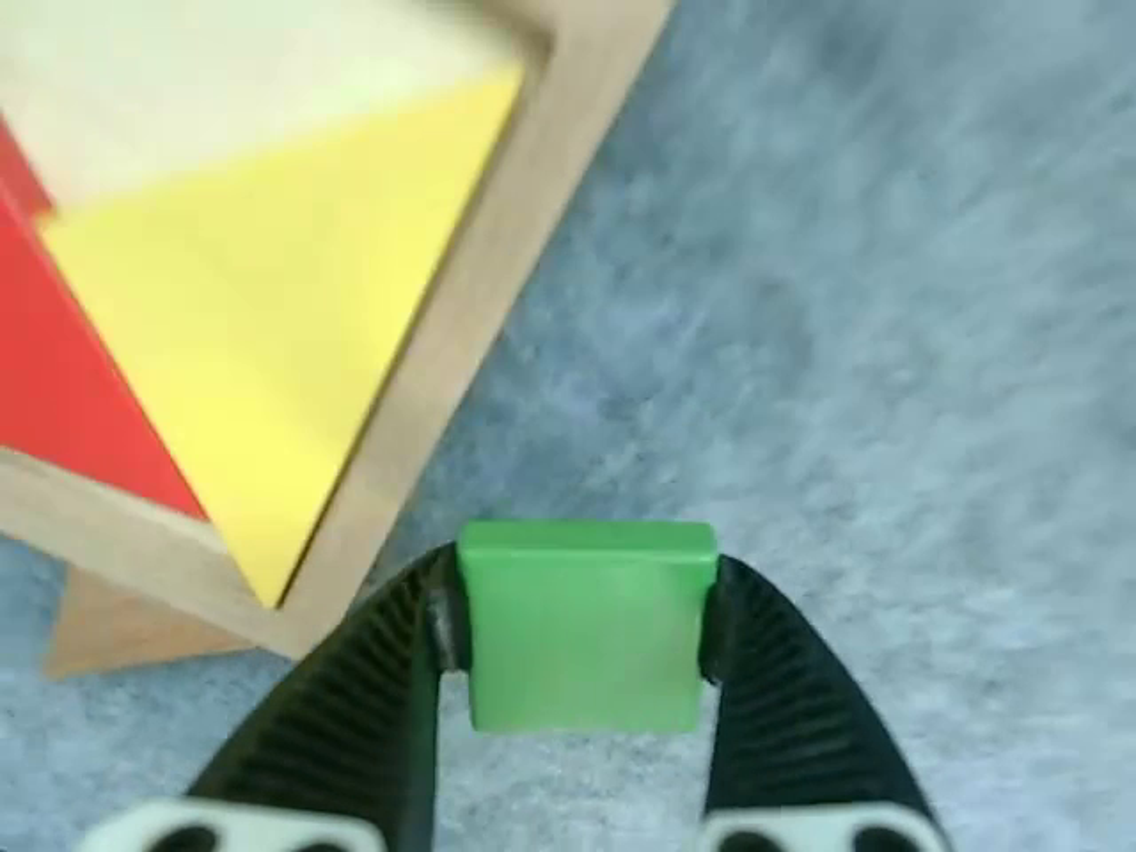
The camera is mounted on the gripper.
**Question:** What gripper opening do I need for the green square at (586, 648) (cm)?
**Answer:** 3.4 centimeters

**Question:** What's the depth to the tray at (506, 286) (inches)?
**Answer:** 4.3 inches

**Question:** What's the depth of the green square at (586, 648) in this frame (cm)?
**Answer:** 11.9 centimeters

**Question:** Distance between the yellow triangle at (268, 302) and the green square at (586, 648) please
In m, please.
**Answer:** 0.067 meters

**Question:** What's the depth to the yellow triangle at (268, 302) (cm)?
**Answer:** 11.2 centimeters

